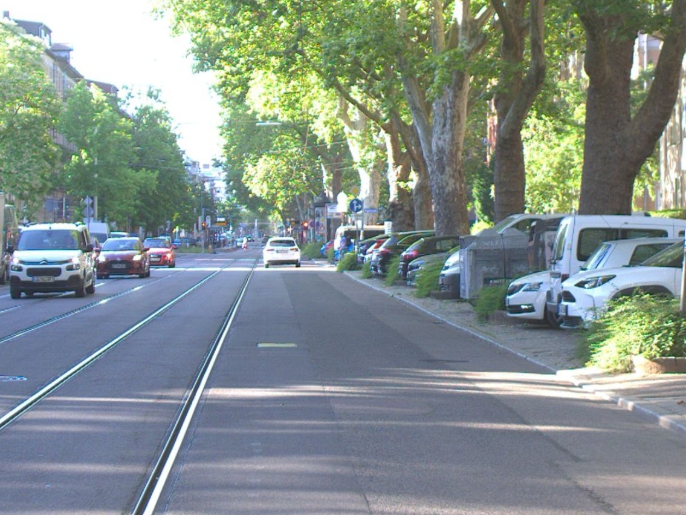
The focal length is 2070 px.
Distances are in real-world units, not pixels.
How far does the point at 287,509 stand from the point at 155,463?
7.63 feet

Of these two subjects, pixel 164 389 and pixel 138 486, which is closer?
pixel 138 486

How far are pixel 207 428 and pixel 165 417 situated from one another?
1.29 metres

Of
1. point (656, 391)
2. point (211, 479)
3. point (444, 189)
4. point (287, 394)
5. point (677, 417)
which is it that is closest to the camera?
point (211, 479)

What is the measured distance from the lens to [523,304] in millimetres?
33209

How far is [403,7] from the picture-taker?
63.5m

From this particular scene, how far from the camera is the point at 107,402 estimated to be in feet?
60.7

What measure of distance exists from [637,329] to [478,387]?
2.36 m

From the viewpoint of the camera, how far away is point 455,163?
6281 cm

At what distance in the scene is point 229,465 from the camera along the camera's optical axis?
1366cm

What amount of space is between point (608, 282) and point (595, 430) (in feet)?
31.4

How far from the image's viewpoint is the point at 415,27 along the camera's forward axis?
63.0 meters

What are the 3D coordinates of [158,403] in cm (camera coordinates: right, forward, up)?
(-165, 1843, -129)

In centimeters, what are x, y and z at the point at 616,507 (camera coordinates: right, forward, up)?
(157, 1192, -142)

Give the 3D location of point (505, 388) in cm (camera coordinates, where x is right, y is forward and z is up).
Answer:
(166, 2115, -132)

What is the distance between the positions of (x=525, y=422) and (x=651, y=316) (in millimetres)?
5679

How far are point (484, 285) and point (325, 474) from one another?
2769 centimetres

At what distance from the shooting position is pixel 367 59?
74.0 metres

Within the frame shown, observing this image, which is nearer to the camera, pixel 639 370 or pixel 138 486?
pixel 138 486

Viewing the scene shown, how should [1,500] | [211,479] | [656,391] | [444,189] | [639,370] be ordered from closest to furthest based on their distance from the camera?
[1,500]
[211,479]
[656,391]
[639,370]
[444,189]

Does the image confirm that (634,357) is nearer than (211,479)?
No

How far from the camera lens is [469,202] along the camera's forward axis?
205ft

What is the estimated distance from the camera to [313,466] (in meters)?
13.5
